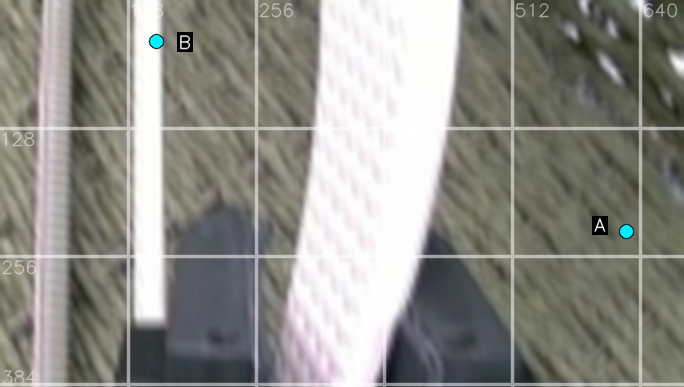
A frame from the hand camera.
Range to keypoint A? 190 mm
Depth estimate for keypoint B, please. 206 mm
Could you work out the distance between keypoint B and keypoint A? 115 mm
